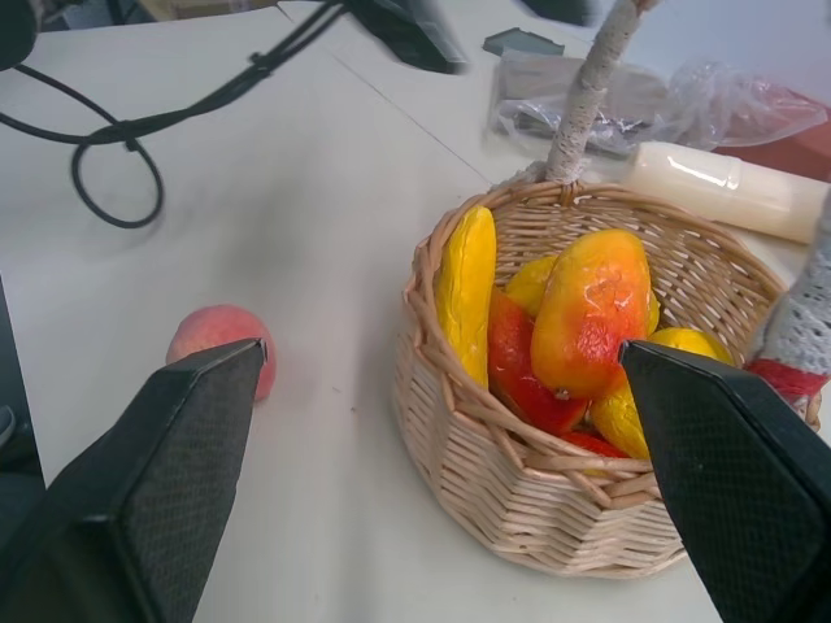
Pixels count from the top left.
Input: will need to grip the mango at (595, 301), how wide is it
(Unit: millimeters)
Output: Around 49 millimeters, I'd say.
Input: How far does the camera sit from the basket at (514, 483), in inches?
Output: That's 7.5 inches.
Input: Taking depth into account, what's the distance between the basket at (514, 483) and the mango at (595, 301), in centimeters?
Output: Roughly 9.8 centimeters in a straight line.
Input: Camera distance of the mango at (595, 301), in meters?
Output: That's 0.243 meters.
